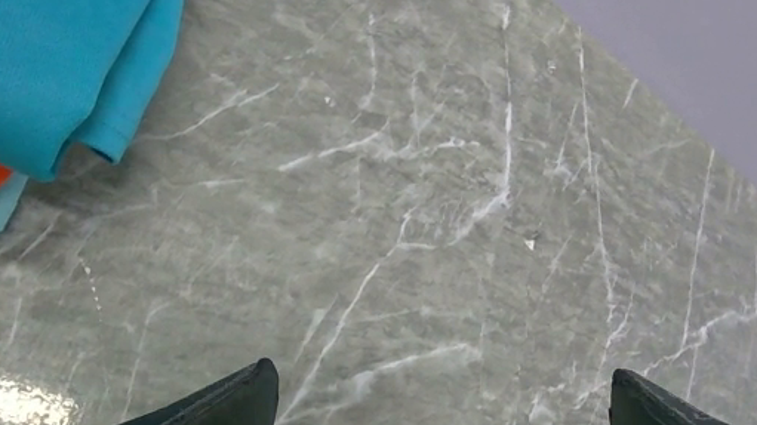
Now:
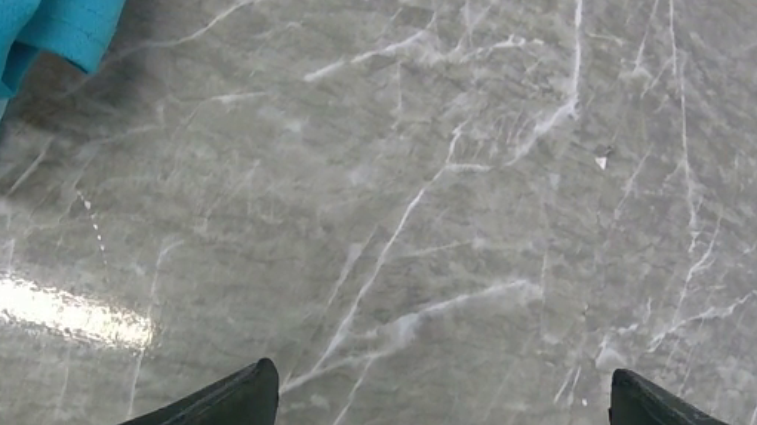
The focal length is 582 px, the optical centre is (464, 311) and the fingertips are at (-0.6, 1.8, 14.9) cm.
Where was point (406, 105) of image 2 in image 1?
[364, 193]
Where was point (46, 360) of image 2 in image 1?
[41, 406]
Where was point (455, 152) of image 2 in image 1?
[405, 233]
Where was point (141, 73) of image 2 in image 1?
[140, 161]
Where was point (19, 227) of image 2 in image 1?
[27, 288]
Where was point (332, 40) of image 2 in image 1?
[302, 138]
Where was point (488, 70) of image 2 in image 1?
[433, 165]
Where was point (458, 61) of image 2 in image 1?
[408, 157]
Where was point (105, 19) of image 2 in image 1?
[132, 121]
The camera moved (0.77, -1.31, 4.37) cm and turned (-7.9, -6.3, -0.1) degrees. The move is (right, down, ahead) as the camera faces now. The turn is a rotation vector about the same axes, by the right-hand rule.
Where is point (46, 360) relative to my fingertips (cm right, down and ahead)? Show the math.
Same point in image 1: (41, 406)
Lens distortion: small
Without the rotation = (41, 406) rotated by (7.9, 6.3, 0.1) degrees = (136, 321)
Parallax in x = 136 - 46 = 90 px
Pixels from centre = 136 - 464 = -328 px
Depth = (focal length * move right - pixels from centre * move ahead) / parallax = (582 * 0.77 - (-328) * 4.37) / 90 = (448.14 - (-1433.36)) / 90 = 1881.5 / 90 = 20.9 cm
Right of the camera ≈ -15.2 cm
Down from the camera ≈ 1.8 cm
From the fingertips = (right, down, depth) - fingertips = (-15.2, 1.8, 20.9) - (-0.6, 1.8, 14.9) = (-14.6, 0.0, 6.0) cm
If I closed now, would that point be between the fingertips? no
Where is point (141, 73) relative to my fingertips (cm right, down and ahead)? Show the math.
Same point in image 1: (140, 161)
Lens distortion: small
Without the rotation = (140, 161) rotated by (7.9, 6.3, 0.1) degrees = (207, 82)
Parallax in x = 207 - 141 = 66 px
Pixels from centre = 207 - 464 = -257 px
Depth = (focal length * move right - pixels from centre * move ahead) / parallax = (582 * 0.77 - (-257) * 4.37) / 66 = (448.14 - (-1123.09)) / 66 = 1571.23 / 66 = 23.8 cm
Right of the camera ≈ -13.4 cm
Down from the camera ≈ -9.9 cm
From the fingertips = (right, down, depth) - fingertips = (-13.4, -9.9, 23.8) - (-0.6, 1.8, 14.9) = (-12.8, -11.7, 8.9) cm
If I closed now, would that point be between the fingertips? no
